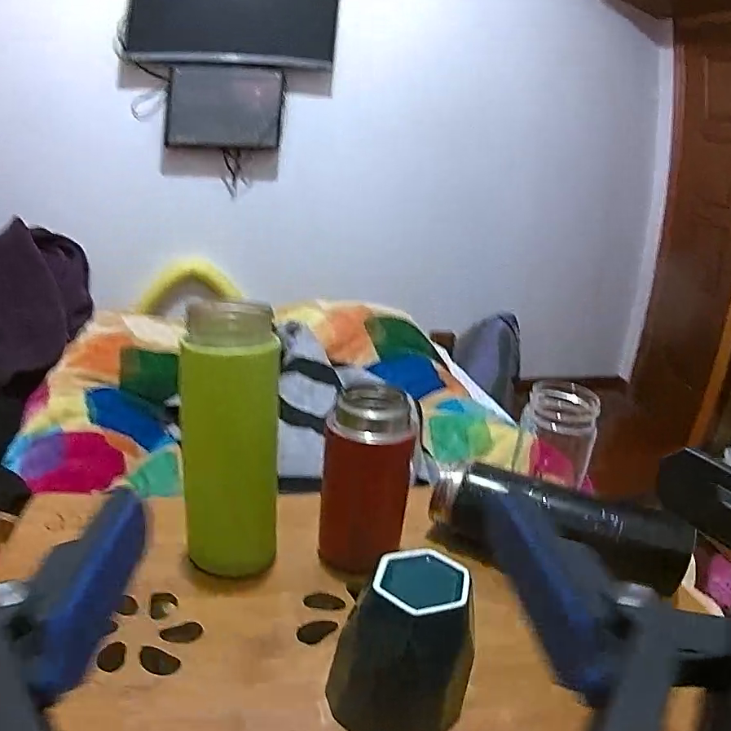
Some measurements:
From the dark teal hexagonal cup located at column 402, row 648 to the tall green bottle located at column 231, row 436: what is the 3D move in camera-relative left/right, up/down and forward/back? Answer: Left: 3.5 inches, up: 3.0 inches, forward: 4.4 inches.
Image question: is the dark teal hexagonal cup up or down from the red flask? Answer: Down.
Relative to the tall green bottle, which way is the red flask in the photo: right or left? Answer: Right.
